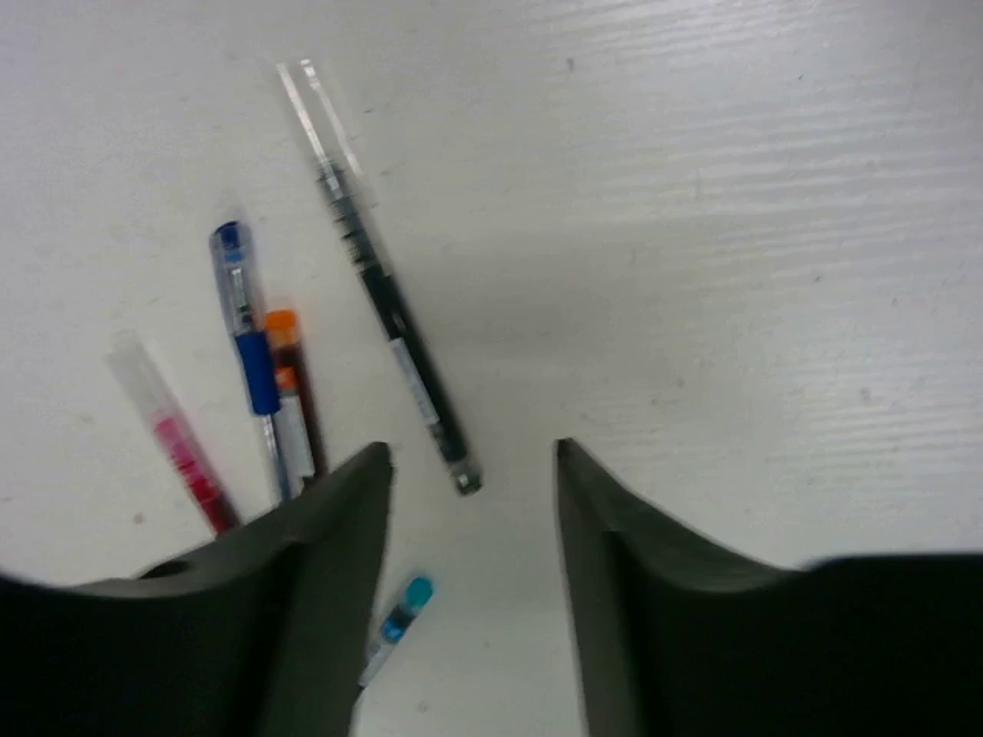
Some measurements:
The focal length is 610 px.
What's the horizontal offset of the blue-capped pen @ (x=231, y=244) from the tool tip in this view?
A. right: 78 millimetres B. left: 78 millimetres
B
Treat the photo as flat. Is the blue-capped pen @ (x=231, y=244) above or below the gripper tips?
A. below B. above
B
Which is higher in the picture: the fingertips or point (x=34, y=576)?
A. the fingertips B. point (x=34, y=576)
A
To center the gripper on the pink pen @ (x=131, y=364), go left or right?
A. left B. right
A
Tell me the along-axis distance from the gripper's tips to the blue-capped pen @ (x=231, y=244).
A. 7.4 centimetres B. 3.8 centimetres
A
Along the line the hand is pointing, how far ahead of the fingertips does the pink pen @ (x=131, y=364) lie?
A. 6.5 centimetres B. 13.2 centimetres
A
